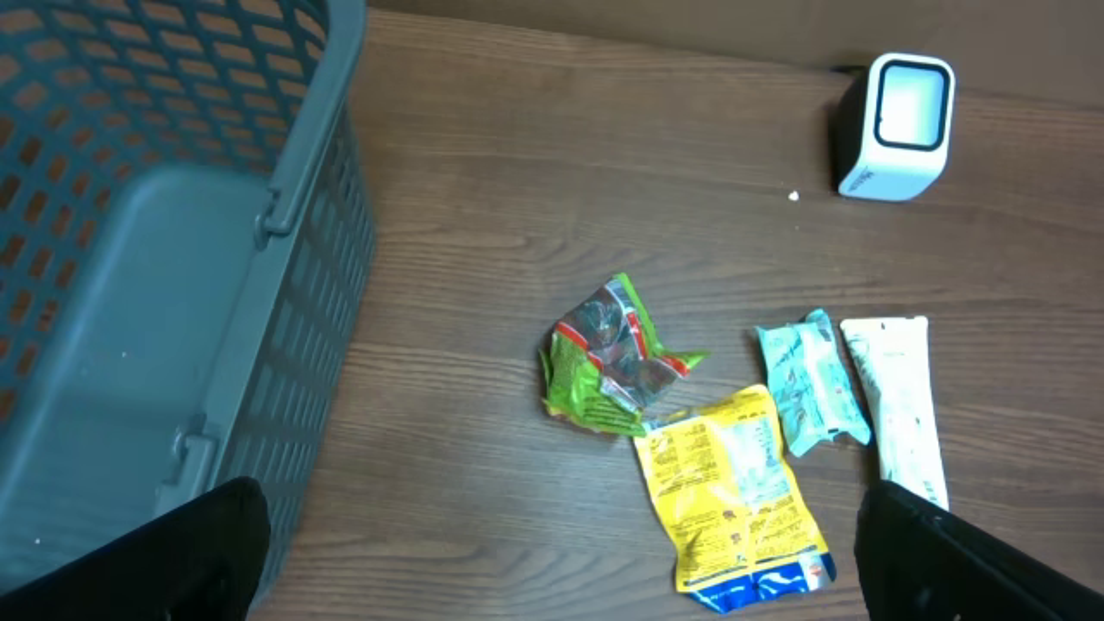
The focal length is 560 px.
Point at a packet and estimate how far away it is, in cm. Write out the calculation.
Position in the image: (742, 528)
Edge pixels: (667, 529), (795, 484)
Size in the image = sqrt((795 - 667)**2 + (529 - 484)**2) = 136 px
Actual size ~ 12.2 cm
Depth = focal length * actual size / size in the image = 560 * 12.2 / 136 = 50.2 cm
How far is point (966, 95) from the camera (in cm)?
65.4
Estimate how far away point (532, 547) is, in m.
0.474
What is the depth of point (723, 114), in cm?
61.6
